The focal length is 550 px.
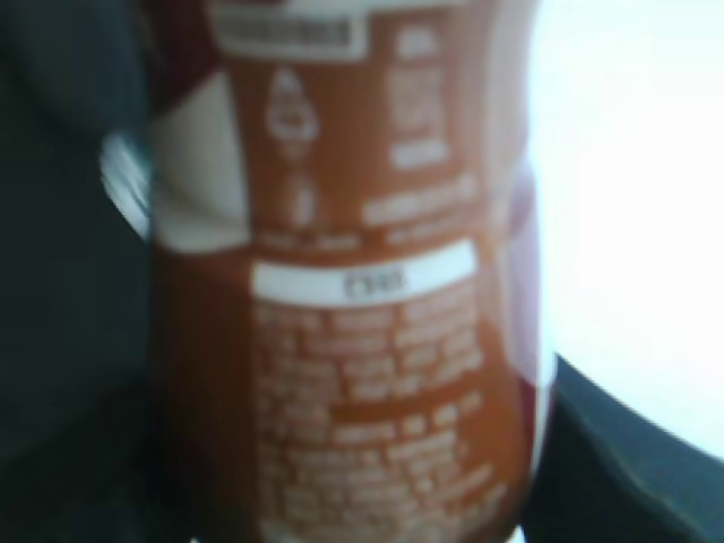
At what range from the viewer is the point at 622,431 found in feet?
0.24

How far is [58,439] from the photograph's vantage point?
73 mm

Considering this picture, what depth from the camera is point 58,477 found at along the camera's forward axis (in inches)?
2.57

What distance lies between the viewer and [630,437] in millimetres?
73

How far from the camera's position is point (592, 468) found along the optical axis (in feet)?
0.24

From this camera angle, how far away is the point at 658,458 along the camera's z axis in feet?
0.23

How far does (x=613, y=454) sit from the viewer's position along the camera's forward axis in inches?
2.75

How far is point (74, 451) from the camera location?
0.07 metres
